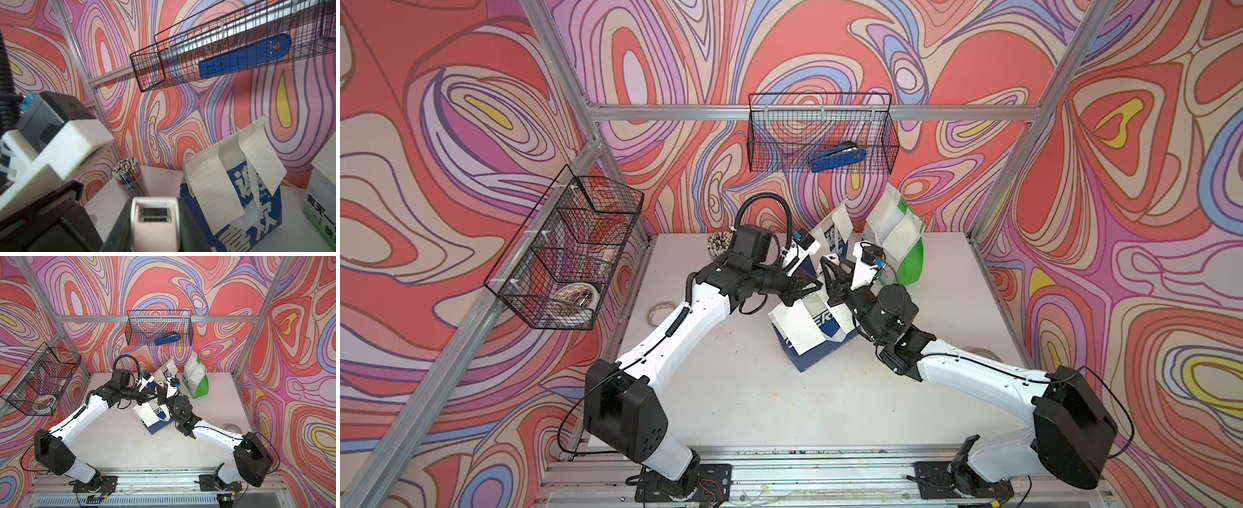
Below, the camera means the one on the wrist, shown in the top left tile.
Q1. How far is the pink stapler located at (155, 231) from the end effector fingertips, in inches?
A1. 0.6 in

